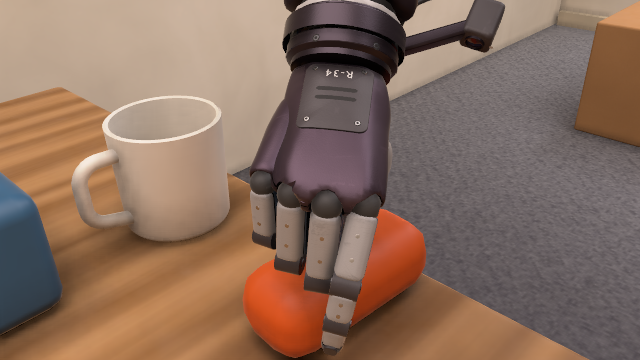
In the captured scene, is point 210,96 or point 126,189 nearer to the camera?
point 126,189

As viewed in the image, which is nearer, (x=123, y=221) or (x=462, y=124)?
(x=123, y=221)

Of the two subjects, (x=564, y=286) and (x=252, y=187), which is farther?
(x=564, y=286)

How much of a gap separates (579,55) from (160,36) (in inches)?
98.37

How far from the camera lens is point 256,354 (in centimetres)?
34.7

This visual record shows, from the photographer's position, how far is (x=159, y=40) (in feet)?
5.594

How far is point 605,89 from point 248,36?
4.598 feet

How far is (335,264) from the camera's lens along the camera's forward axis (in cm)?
26.0

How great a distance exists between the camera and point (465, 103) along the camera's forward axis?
265.4 cm

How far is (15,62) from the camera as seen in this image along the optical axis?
1.431m

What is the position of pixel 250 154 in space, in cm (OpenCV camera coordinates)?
(-26.3, -9.6, 214.3)

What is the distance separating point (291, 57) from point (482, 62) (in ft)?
10.056

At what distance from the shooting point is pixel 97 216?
423 mm

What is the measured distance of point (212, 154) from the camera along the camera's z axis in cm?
43.4

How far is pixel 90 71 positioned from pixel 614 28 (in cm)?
184.2

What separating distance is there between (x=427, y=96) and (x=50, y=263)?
8.243 ft

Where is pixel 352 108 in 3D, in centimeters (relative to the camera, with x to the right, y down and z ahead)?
(1.6, -3.4, 27.1)

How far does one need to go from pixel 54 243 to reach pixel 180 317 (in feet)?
0.483

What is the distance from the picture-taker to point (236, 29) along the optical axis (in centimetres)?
190.0

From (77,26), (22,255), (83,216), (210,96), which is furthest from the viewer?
(210,96)

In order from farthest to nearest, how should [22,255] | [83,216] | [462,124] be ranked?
1. [462,124]
2. [83,216]
3. [22,255]

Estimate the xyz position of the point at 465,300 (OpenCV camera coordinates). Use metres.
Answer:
(0.099, 0.082, 0.385)

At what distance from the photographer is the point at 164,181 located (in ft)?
1.374
